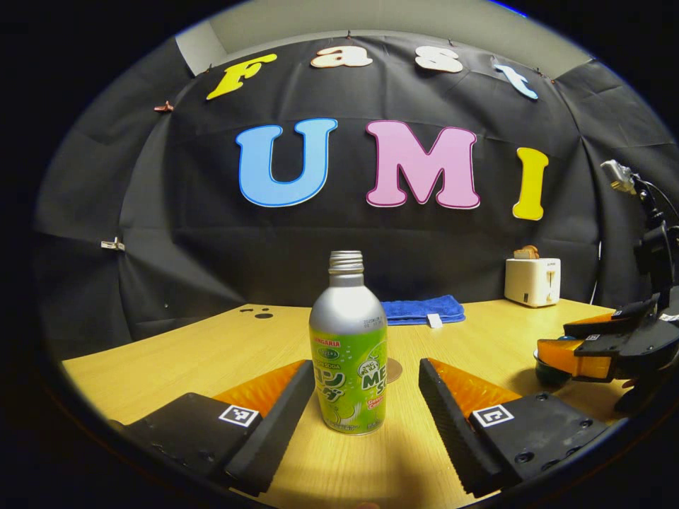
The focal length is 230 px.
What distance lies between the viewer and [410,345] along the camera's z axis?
0.375m

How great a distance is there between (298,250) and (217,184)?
0.347 metres

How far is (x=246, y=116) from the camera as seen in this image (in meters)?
0.556

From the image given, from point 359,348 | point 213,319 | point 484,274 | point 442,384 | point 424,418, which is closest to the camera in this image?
point 442,384

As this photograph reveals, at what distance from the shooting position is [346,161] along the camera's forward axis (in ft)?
1.868

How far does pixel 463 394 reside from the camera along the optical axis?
84mm

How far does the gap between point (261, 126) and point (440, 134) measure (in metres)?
0.537

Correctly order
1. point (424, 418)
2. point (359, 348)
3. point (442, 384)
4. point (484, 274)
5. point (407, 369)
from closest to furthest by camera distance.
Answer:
point (442, 384)
point (359, 348)
point (424, 418)
point (407, 369)
point (484, 274)

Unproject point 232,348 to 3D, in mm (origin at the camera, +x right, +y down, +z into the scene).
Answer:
(-206, 193, 356)

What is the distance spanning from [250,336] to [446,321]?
44.9 centimetres

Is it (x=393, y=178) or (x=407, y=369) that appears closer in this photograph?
(x=407, y=369)

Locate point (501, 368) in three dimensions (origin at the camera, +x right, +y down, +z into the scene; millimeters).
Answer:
(222, 186, 222)

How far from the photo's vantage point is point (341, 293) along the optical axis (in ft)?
0.502

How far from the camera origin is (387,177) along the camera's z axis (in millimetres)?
567

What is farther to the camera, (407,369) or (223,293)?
(223,293)

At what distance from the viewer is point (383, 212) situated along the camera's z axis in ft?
1.942

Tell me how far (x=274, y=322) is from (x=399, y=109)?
75.9 cm

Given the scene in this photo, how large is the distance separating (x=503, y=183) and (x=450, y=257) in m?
0.336

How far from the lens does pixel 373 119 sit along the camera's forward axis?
545mm

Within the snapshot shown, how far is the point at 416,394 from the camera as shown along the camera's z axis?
21.1 cm

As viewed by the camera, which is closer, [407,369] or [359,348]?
[359,348]

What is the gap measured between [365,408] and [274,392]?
84mm

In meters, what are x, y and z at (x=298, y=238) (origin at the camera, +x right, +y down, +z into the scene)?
(-0.114, -0.049, 0.617)
